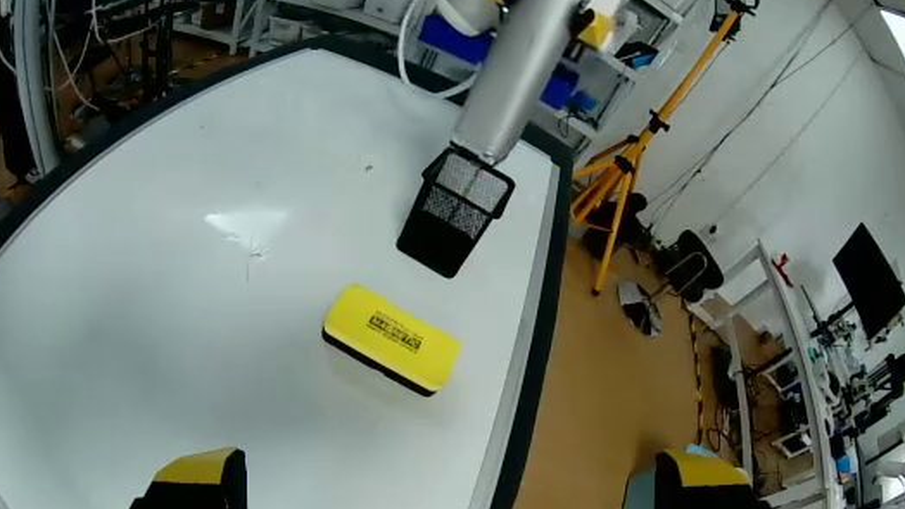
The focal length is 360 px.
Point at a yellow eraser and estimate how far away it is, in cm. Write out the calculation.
Location: (367, 326)
Edge pixels: (333, 307), (450, 373)
Size in the image = sqrt((450 - 333)^2 + (373 - 307)^2) = 134 px
Real size: about 10.8 cm
Depth = focal length * real size / size in the image = 360 * 10.8 / 134 = 29.0 cm
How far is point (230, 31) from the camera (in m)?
1.779
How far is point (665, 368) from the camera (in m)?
1.724
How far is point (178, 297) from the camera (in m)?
0.251
